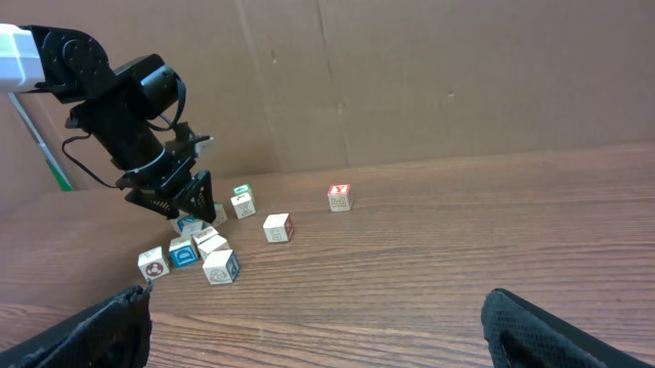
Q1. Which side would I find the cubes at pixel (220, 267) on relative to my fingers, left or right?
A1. Left

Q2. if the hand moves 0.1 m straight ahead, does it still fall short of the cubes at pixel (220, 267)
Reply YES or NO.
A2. YES

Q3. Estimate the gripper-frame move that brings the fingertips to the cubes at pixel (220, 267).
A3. Left by 0.125 m, then down by 0.184 m, then forward by 0.244 m

